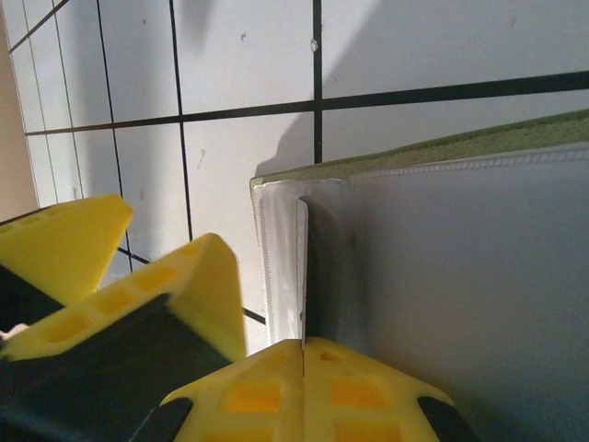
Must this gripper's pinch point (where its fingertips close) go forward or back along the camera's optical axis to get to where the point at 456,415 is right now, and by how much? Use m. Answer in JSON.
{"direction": "back", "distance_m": 0.036}

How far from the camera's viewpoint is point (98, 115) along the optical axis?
0.936 feet

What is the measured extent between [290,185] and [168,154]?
11.0cm

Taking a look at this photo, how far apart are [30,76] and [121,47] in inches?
10.00

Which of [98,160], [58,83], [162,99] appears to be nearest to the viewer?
[162,99]

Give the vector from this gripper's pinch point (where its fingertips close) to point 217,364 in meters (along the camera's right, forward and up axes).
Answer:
(-0.023, 0.006, -0.004)

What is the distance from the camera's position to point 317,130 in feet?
0.446

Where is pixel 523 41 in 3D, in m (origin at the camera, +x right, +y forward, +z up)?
(0.056, 0.087, 0.044)

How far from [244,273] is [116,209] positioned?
0.244 feet

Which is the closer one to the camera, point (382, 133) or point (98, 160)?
point (382, 133)

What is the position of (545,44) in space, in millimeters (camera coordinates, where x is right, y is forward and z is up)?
(59, 84, 42)

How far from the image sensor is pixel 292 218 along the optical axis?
0.140 meters

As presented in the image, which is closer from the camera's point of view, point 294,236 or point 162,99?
point 294,236

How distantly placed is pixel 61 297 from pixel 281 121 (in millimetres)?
138

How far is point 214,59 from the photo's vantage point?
0.563ft

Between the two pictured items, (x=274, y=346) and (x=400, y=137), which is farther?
(x=400, y=137)

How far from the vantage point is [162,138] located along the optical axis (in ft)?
0.722

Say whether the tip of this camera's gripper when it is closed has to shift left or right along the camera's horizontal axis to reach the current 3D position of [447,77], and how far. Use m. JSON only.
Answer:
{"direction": "right", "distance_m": 0.041}

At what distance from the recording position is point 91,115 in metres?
0.296

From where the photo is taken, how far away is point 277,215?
151 millimetres

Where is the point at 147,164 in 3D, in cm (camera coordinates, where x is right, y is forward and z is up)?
(-9.7, 24.0, 4.0)

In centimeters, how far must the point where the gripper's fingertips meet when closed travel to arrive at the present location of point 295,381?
2.5

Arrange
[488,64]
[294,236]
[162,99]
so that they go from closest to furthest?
1. [488,64]
2. [294,236]
3. [162,99]

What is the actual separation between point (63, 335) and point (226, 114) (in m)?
0.120

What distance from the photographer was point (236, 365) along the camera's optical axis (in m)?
0.076

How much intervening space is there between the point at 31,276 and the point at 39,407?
0.399 feet

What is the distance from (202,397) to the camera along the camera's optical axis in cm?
6.4
